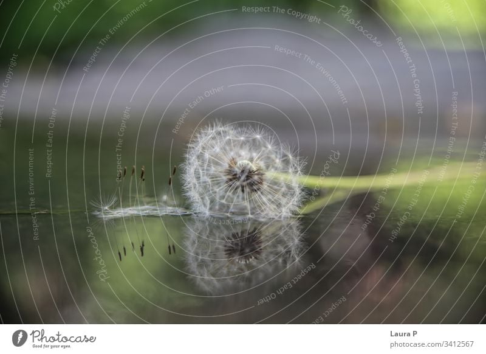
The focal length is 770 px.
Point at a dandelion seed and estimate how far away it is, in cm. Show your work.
Position in the image: (242, 173)
Edges: (186, 160), (301, 188)
Span in the image = sqrt((301 - 186)^2 + (188 - 160)^2) = 118 px
True span: about 4.3 cm
Depth = focal length * true span / span in the image = 770 * 4.3 / 118 = 28.1 cm
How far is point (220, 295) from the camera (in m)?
0.283
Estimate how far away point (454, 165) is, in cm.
28.5
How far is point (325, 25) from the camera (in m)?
0.281
